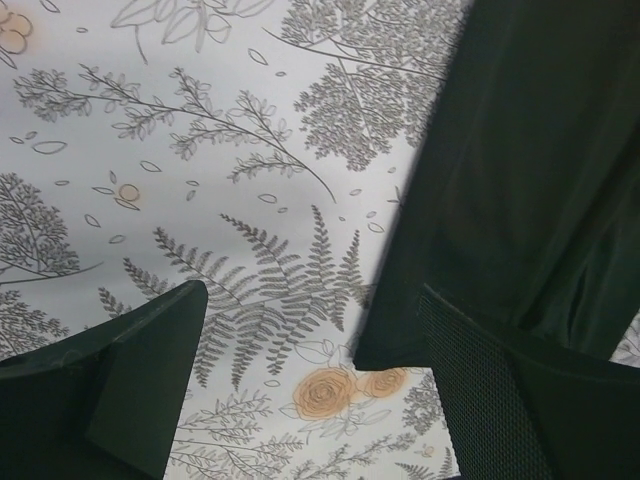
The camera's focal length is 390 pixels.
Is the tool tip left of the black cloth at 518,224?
Yes
